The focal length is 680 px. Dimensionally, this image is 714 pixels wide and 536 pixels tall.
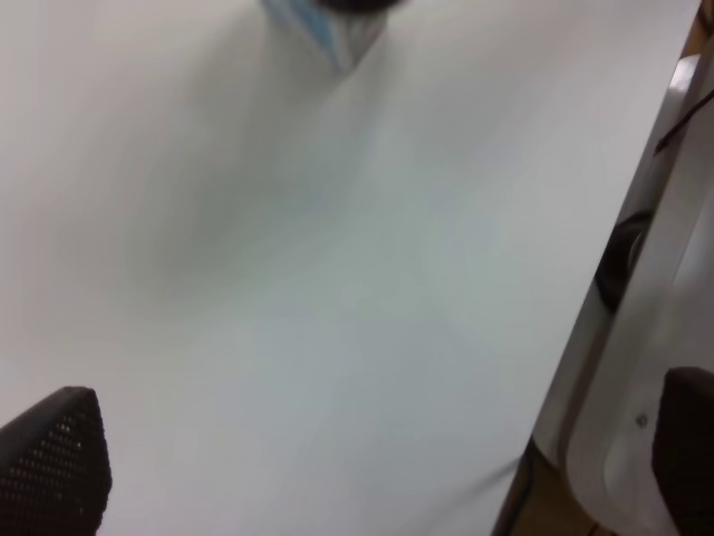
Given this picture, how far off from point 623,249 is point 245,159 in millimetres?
387

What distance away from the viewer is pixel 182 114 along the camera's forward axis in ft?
1.343

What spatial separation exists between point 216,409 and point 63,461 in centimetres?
30.9

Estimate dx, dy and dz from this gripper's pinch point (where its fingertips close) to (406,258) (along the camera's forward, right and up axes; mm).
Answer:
(285, 24, 34)

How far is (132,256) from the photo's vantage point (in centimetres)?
40.8

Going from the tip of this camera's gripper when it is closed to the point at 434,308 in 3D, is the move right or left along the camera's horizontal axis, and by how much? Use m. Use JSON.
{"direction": "right", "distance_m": 0.040}

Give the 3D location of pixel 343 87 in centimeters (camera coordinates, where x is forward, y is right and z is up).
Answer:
(40.8, -1.0, 10.9)

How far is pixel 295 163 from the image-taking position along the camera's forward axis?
0.408 metres

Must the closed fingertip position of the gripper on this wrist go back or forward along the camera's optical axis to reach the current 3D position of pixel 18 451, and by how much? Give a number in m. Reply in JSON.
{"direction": "back", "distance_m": 0.026}

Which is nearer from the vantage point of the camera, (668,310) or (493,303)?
(493,303)

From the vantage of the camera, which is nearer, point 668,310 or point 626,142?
point 626,142

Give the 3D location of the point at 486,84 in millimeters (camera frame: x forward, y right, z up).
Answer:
(406, 75, 110)

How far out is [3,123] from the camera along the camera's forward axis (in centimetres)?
40.9

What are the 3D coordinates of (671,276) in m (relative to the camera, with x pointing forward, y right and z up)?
(0.578, 0.261, -0.006)

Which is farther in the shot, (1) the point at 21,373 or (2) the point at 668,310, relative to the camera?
(2) the point at 668,310

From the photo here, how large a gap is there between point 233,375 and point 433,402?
0.393ft

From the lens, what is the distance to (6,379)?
1.335 ft

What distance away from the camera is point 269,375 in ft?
1.330

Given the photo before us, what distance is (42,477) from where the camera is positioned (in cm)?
9.9

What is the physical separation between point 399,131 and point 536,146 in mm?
81

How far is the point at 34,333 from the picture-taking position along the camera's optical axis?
16.03 inches

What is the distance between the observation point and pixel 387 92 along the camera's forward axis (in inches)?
16.05

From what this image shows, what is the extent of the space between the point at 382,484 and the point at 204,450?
0.350 feet

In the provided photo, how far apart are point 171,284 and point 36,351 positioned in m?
0.089

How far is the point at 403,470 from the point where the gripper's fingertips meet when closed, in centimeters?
29.8
